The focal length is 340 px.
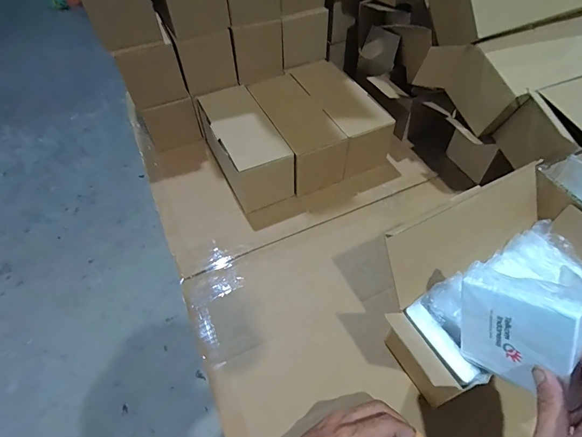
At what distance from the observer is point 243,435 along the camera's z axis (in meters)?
0.383

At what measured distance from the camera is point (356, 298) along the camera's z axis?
0.482 m

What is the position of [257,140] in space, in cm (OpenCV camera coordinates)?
(-5.5, -13.0, 56.8)

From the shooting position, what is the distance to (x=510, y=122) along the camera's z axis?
0.495 metres

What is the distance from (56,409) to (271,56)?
1222 mm

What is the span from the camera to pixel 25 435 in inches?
40.38

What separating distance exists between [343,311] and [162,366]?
0.931m

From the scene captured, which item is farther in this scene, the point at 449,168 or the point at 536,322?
the point at 449,168

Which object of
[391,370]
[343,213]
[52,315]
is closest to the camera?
[391,370]

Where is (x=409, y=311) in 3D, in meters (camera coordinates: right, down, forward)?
(0.127, 0.099, 0.367)

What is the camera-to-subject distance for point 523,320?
0.276 metres

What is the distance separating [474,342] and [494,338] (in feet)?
0.076

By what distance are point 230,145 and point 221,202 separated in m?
0.106

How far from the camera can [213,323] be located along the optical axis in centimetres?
45.7

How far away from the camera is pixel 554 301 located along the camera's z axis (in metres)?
0.260

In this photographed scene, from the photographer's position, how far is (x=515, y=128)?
19.25 inches

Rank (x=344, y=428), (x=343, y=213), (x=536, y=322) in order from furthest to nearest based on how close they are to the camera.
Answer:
(x=343, y=213)
(x=344, y=428)
(x=536, y=322)

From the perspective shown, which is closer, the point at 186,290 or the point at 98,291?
the point at 186,290

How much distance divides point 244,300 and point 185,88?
39.6cm

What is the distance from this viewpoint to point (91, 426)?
1048 mm

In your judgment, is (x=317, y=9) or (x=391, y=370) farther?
(x=317, y=9)

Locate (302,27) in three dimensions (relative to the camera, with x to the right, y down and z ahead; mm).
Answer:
(21, -356, 638)

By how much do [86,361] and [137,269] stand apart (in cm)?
37.1
